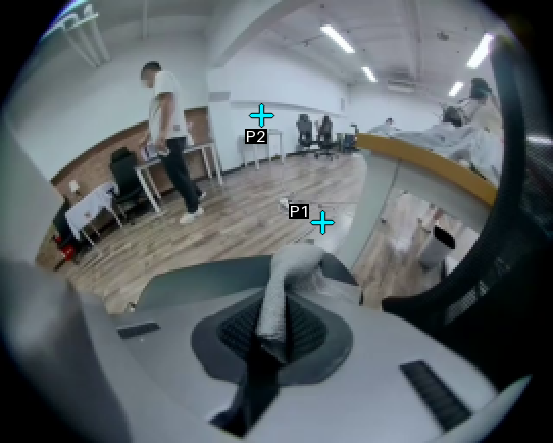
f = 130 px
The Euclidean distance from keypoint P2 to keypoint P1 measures 2.92 m.
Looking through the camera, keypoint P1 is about 1.16 m away.
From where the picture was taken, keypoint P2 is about 2.50 m away.
